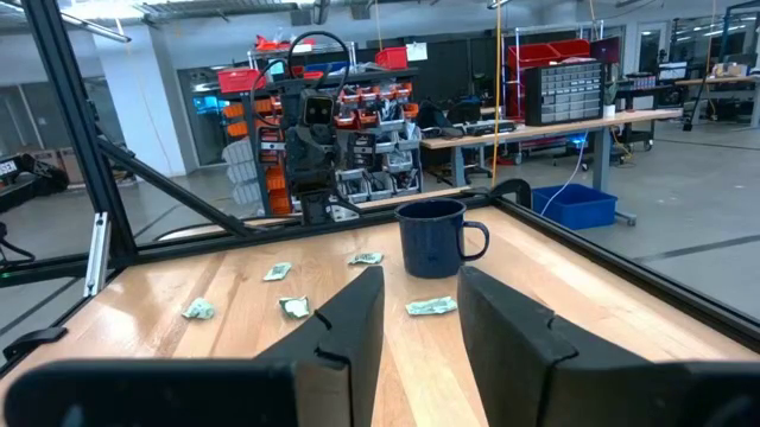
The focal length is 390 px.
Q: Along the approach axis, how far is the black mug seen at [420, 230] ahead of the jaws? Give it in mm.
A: 369 mm
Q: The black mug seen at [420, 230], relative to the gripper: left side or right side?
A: right
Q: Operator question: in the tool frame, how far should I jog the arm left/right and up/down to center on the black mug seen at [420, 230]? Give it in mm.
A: right 40 mm; down 140 mm
